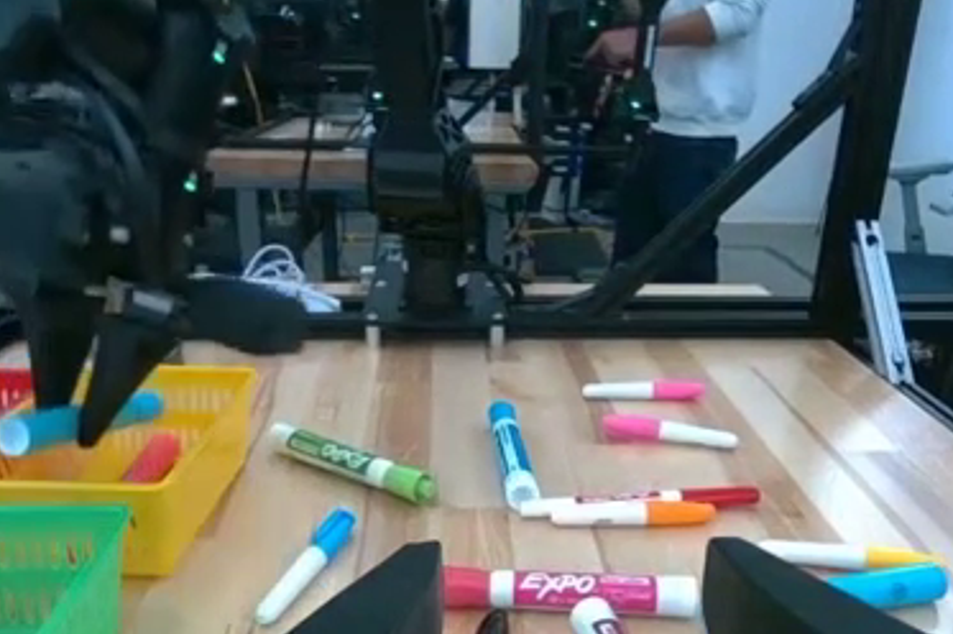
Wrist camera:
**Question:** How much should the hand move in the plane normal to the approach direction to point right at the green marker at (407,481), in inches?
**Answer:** Left by 2.6 in / down by 5.0 in

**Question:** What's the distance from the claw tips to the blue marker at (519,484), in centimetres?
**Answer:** 35.1 cm

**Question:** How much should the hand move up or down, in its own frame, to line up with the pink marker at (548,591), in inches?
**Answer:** Down by 5.4 in

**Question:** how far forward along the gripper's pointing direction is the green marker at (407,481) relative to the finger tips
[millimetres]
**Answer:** 331 mm

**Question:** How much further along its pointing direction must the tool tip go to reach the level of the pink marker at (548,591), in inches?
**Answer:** 9.1 in

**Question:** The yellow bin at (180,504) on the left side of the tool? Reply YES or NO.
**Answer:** YES

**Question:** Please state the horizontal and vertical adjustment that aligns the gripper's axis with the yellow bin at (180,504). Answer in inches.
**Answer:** Left by 6.5 in / down by 4.2 in

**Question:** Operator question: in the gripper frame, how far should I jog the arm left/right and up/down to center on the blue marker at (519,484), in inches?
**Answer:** Left by 0.2 in / down by 5.0 in

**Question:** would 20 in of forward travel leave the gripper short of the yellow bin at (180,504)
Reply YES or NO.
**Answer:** NO

